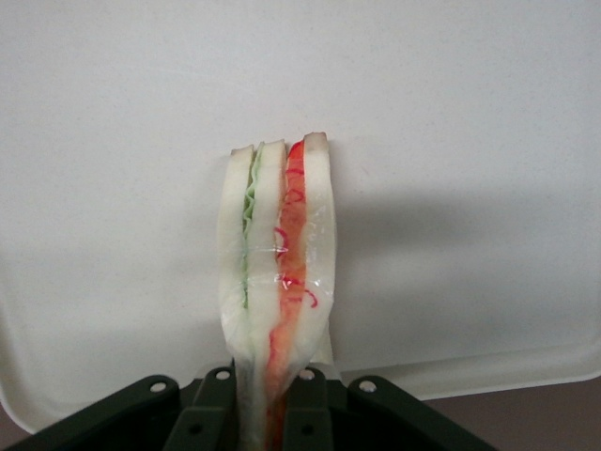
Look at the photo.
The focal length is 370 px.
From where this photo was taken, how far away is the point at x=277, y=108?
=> Approximately 19.2 centimeters
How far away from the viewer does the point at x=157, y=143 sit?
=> Approximately 19.6 centimeters
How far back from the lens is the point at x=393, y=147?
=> Approximately 19.7 centimeters
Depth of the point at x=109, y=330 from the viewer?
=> Approximately 22.0 centimeters
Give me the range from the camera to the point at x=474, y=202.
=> Approximately 20.3 centimeters
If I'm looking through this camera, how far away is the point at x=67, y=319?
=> Approximately 21.8 centimeters
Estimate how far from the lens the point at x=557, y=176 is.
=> Approximately 20.0 centimeters
